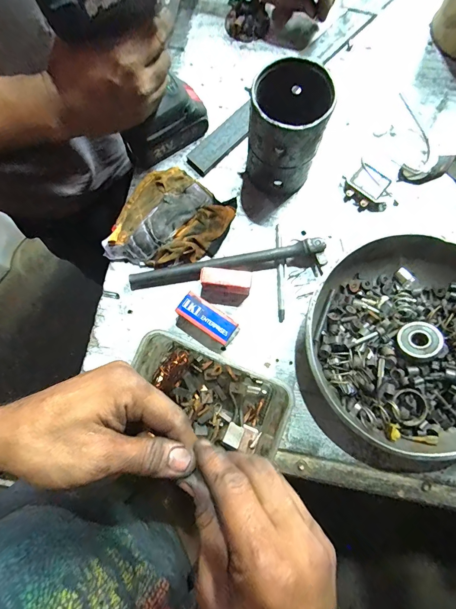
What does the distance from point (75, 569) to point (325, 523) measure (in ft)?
4.602

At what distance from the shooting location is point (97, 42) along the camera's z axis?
11.66 inches

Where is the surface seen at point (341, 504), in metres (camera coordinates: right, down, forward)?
(0.474, 0.835, 1.374)

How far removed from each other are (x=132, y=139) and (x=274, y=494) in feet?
1.384

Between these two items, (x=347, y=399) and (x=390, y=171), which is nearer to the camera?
(x=347, y=399)

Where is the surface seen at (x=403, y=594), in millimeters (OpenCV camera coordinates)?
(617, 1022, 1161)

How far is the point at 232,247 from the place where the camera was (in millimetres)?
450

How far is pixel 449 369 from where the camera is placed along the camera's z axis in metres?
0.380

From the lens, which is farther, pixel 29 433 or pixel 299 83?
pixel 299 83

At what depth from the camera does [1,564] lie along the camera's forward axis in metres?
0.222

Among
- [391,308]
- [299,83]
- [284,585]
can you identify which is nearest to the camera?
[284,585]

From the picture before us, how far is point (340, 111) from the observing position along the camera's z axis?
0.487 m

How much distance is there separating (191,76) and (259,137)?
22.5 cm

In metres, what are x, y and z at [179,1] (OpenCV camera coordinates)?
(-0.078, -0.486, 0.529)

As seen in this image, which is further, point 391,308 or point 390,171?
point 390,171

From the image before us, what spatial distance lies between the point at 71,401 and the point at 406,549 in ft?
5.034

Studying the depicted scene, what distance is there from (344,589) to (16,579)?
4.644ft

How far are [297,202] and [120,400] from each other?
0.367 metres

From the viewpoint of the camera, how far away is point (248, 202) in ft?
1.522

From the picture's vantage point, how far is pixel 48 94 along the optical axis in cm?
32.8

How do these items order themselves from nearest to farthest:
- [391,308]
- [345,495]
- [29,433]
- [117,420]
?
[29,433] < [117,420] < [391,308] < [345,495]

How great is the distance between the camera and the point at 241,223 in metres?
0.458

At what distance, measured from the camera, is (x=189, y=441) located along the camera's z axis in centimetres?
22.9
